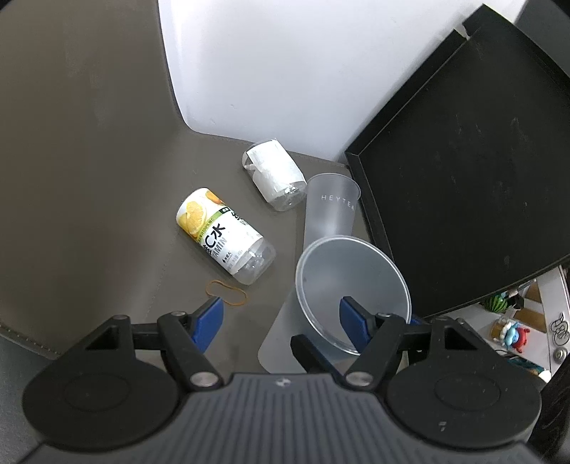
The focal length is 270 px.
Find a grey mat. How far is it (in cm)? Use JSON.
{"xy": [89, 178], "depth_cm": 21.4}
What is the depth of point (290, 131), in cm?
51.1
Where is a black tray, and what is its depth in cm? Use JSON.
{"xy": [463, 178], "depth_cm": 32.5}
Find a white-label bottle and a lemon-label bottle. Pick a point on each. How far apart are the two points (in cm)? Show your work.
White-label bottle: pixel (274, 175), depth ≈ 38.5 cm
Lemon-label bottle: pixel (224, 236), depth ≈ 31.3 cm
Offset in the image plane ≈ 10.4 cm
Depth offset = 38.5 - 31.3 = 7.2 cm
Straight-line distance = √(offset in the image plane² + depth offset²) = √(10.4² + 7.2²) = 12.6 cm
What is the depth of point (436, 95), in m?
0.36
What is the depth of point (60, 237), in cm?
18.1
